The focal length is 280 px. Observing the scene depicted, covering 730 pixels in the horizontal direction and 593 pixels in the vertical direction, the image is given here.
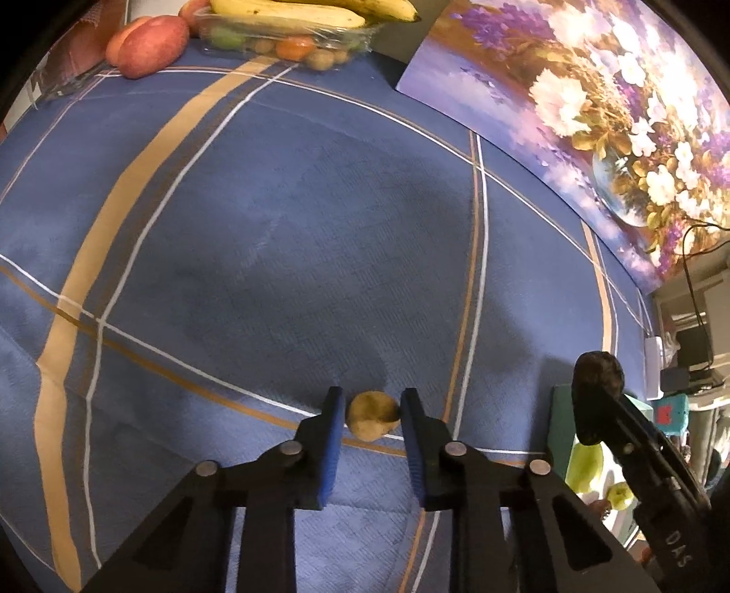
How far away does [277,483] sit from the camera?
62 millimetres

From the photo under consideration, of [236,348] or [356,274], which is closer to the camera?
[236,348]

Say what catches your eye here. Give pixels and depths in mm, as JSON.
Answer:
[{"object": "small round yellow-brown dried fruit", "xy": [371, 414], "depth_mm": 121}]

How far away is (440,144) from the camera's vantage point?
7.98 inches

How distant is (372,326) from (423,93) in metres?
0.247

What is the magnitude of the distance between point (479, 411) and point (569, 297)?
0.158 m

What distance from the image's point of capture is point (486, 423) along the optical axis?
159mm

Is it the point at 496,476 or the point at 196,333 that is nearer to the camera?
the point at 496,476

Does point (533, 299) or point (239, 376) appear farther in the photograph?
point (533, 299)

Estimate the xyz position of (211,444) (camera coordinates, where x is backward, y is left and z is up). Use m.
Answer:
(-0.105, 0.073, -0.057)

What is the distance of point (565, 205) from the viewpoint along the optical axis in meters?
0.274

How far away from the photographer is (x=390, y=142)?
0.595 ft

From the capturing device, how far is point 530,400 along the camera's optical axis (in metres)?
0.177

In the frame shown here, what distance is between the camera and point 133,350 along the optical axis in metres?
0.099

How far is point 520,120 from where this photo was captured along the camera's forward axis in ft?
0.682

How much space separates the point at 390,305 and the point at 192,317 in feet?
0.338

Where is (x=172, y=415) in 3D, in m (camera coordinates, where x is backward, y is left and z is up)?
(-0.101, 0.091, -0.044)
